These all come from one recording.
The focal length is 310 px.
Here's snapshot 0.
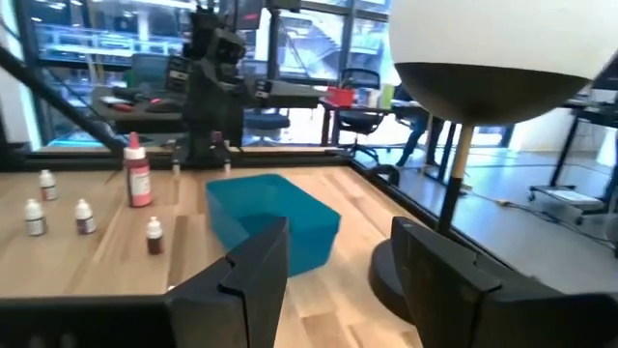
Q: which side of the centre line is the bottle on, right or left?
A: left
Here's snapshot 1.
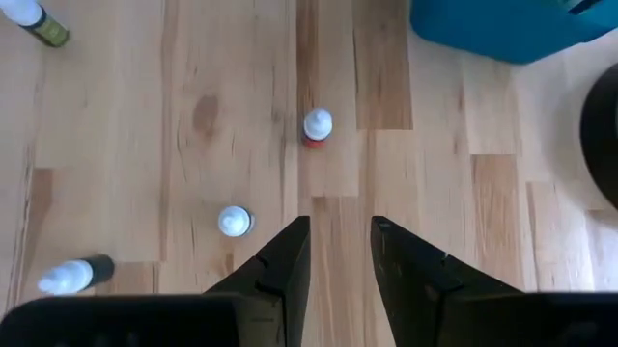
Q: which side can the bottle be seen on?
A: left
